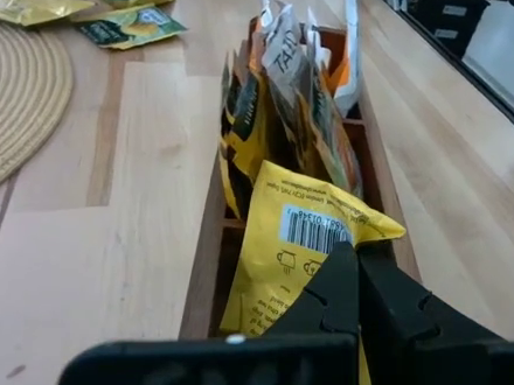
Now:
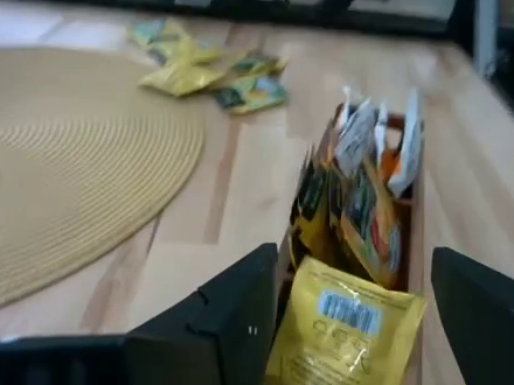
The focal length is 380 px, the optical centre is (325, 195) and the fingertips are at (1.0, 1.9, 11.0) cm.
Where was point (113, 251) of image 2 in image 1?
out of view
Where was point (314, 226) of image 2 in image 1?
[251, 148]
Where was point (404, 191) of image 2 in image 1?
[350, 110]
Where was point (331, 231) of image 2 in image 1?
[278, 151]
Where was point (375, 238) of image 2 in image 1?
[339, 153]
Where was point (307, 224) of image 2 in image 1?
[242, 144]
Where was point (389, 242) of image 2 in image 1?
[352, 163]
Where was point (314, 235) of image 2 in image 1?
[252, 159]
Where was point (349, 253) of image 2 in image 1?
[315, 168]
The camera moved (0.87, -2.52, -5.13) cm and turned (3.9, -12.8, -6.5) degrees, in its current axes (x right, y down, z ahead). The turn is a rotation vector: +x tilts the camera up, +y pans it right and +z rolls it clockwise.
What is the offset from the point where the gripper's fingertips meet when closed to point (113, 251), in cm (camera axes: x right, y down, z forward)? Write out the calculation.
In image 1: out of view, so can't triangulate
Estimated depth ~ 24.8 cm
Right of the camera ~ -14.0 cm
Down from the camera ~ 3.7 cm
Offset = (right, down, depth) - fingertips = (-14.0, 3.7, 24.8) - (1.0, 1.9, 11.0) = (-15.0, 1.8, 13.8) cm
Would closing now pinch that exact spot? no
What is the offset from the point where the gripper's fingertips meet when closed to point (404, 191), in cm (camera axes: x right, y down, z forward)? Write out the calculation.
In image 1: (350, 110)
Lens distortion: small
Without the rotation = (350, 110) rotated by (-3.9, 12.8, 6.5) degrees = (445, 142)
Parallax in y = 142 - 191 = -49 px
Pixels from centre = 142 - 195 = -53 px
Depth = (focal length * move down - pixels from centre * move ahead) / parallax = (380 * (-2.52) - (-53) * (-5.13)) / (-49) = (-957.6 - 271.89) / (-49) = -1229.49 / (-49) = 25.1 cm
Right of the camera = (x - centre x) * depth / focal length = (404 - 325) * 25.1 / 380 = 5.2 cm
Down from the camera = (y - centre y) * depth / focal length = (191 - 195) * 25.1 / 380 = -0.3 cm
Offset = (right, down, depth) - fingertips = (5.2, -0.3, 25.1) - (1.0, 1.9, 11.0) = (4.2, -2.2, 14.1) cm
Would closing now pinch that exact spot? no
